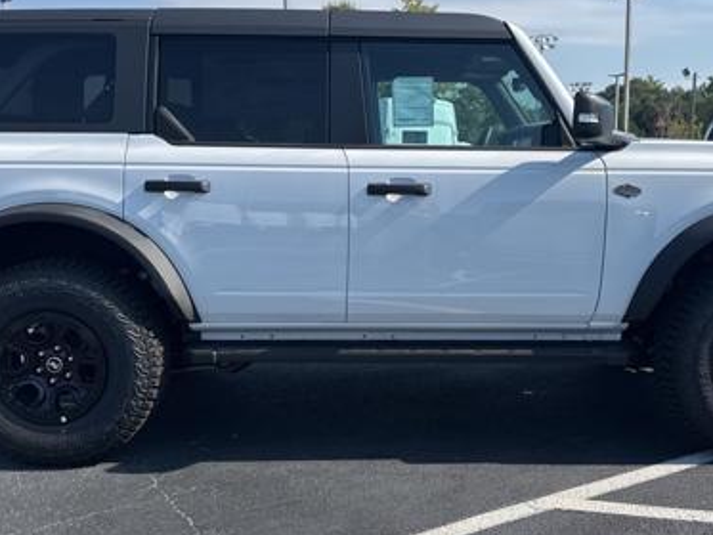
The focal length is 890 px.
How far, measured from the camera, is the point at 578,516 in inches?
138

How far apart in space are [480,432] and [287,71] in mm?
2060

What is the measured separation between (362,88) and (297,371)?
93.2 inches

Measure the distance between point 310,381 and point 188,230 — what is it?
6.25 feet

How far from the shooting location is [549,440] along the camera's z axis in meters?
4.42

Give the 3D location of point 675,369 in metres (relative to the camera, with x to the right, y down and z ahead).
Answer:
(1.47, 0.47, 3.99)

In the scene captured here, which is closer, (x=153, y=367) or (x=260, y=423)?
(x=153, y=367)

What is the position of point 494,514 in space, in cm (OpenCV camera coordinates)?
(56, 100, 354)

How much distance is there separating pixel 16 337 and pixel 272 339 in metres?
1.15

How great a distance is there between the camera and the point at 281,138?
408cm

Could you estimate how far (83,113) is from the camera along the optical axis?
4.12 meters

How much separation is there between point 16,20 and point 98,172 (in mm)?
835

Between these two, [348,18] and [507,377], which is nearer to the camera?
[348,18]

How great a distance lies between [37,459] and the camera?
4131 millimetres

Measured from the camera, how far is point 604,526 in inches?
134

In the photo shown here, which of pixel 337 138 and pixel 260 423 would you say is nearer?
pixel 337 138

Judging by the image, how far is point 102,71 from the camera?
4133mm

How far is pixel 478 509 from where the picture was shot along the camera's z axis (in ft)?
11.8

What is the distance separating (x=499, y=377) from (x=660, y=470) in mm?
1736

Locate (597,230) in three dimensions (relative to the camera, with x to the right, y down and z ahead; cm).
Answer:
(110, -17, 397)

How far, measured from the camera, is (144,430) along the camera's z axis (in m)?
4.70
